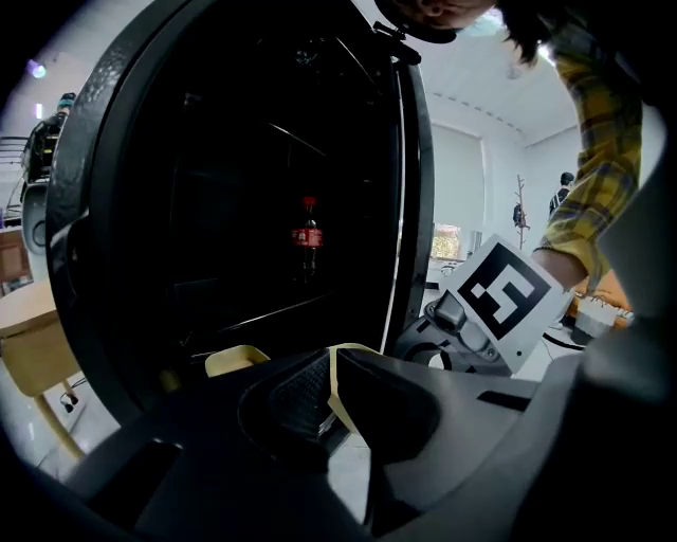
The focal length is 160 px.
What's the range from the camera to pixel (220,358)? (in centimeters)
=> 23.5
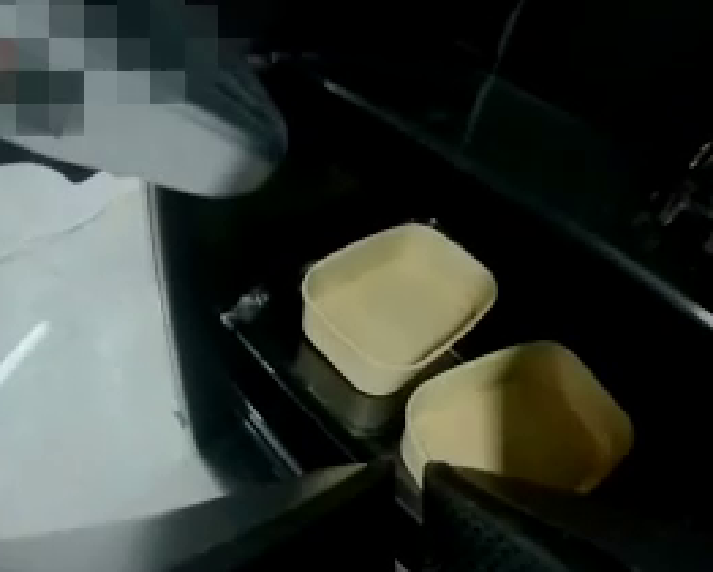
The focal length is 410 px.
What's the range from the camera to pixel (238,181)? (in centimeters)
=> 10.7
